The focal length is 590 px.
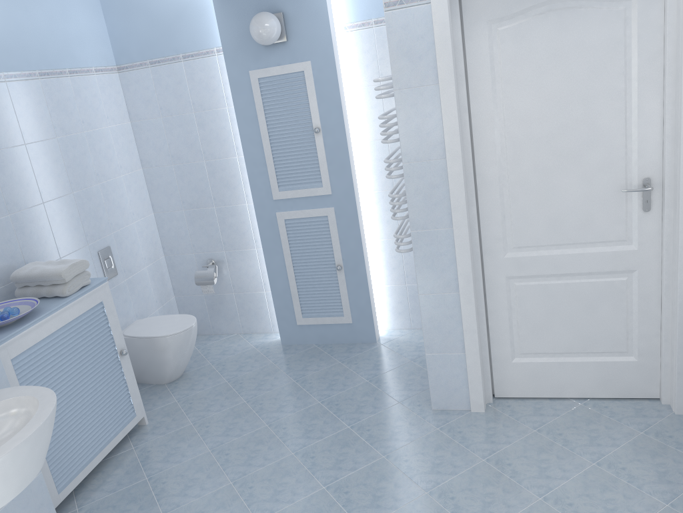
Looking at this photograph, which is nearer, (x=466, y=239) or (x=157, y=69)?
(x=466, y=239)

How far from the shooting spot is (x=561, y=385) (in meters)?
3.06

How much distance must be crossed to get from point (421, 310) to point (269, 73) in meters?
1.73

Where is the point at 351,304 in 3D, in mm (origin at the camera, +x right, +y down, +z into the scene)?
(70, 326, 3990)

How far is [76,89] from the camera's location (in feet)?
12.0

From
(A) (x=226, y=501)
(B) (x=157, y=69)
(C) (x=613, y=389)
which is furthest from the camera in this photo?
(B) (x=157, y=69)

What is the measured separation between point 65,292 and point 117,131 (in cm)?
150

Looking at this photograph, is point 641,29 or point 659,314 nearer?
point 641,29

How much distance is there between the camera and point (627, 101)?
101 inches

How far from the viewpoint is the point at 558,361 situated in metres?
3.02

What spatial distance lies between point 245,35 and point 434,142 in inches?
61.3

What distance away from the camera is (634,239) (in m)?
2.74

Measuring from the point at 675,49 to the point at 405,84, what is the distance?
3.61ft

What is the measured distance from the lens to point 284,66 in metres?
3.56

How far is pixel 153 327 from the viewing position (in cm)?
388

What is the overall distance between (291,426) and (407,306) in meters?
1.28

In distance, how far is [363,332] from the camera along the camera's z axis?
4.04 m

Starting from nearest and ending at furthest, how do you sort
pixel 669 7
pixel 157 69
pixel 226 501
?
1. pixel 669 7
2. pixel 226 501
3. pixel 157 69

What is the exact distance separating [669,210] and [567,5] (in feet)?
3.26

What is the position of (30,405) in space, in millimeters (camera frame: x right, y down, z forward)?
(-1146, 549, 2178)

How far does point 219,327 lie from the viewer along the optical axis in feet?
15.0

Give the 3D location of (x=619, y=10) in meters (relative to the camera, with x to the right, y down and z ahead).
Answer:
(1.16, -1.02, 2.45)
